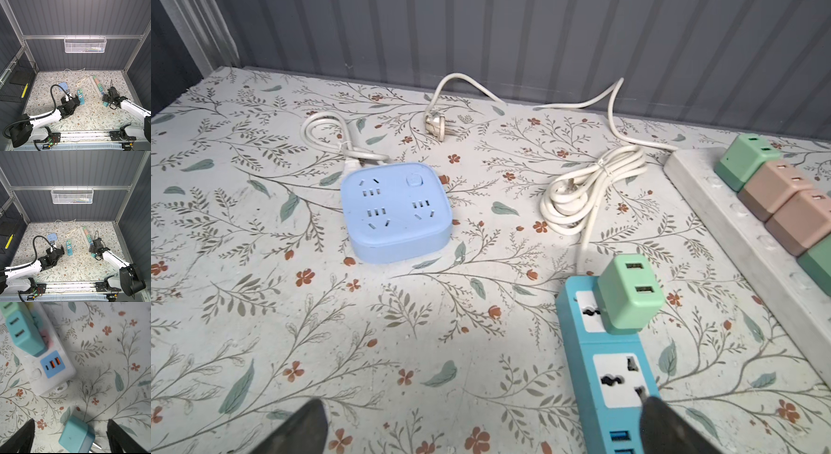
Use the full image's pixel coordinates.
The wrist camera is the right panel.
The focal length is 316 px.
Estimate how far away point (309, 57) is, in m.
0.53
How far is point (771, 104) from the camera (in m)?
0.50
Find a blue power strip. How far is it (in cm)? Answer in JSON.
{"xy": [615, 394], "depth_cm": 21.7}
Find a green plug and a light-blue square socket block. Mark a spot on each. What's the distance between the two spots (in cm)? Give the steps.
Green plug: at (629, 295), depth ≈ 21.2 cm
Light-blue square socket block: at (395, 212), depth ≈ 29.6 cm
Offset across the image ≈ 18.9 cm
Depth offset = 29.6 - 21.2 = 8.4 cm
Straight-line distance = √(offset across the image² + depth offset²) = √(18.9² + 8.4²) = 20.7 cm
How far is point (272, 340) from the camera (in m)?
0.25
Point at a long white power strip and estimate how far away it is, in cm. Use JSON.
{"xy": [713, 199], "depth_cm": 34.8}
